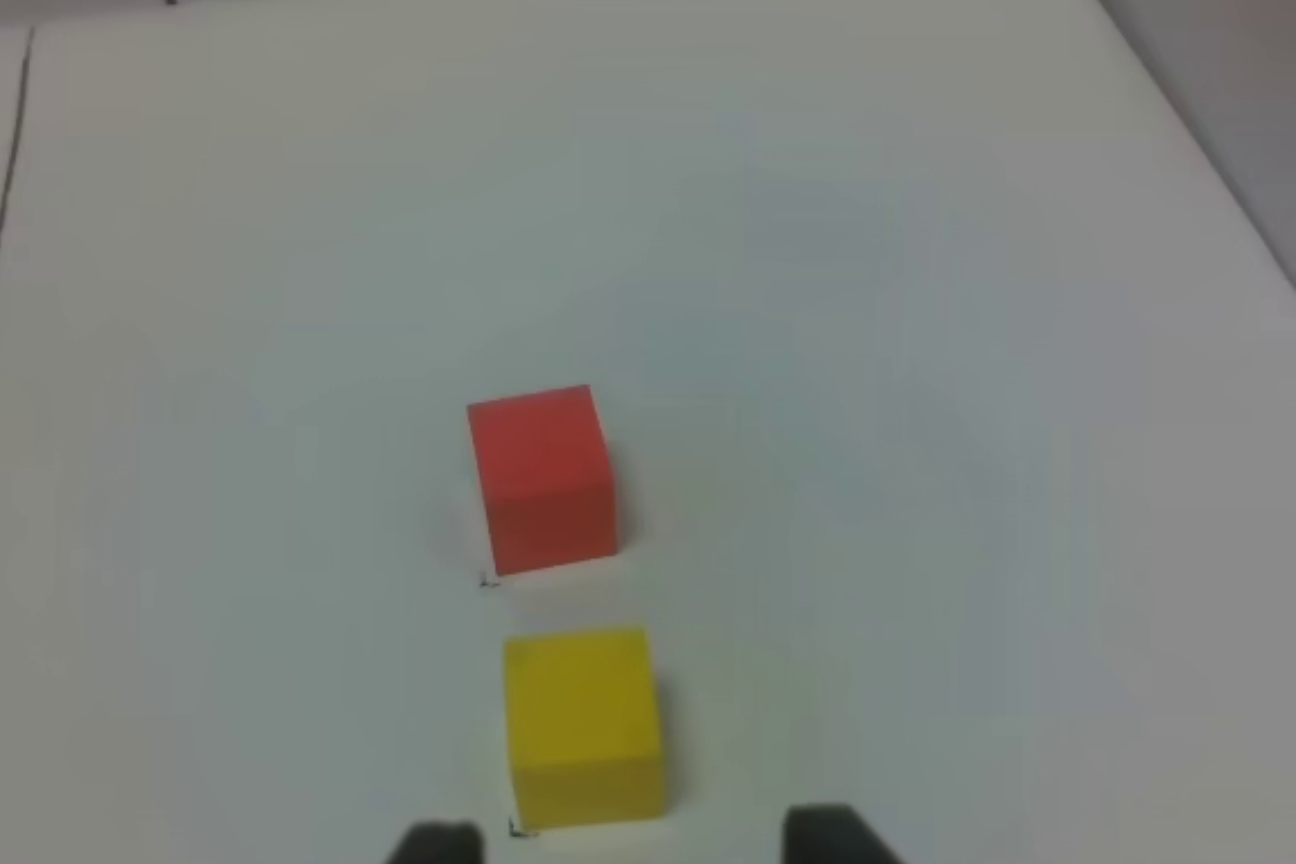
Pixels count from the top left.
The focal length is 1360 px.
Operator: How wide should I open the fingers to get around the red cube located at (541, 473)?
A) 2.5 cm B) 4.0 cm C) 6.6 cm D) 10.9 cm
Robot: B) 4.0 cm
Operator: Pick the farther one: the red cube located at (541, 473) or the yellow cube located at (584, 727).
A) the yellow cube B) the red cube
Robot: B) the red cube
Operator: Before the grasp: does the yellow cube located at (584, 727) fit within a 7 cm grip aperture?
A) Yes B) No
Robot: A) Yes
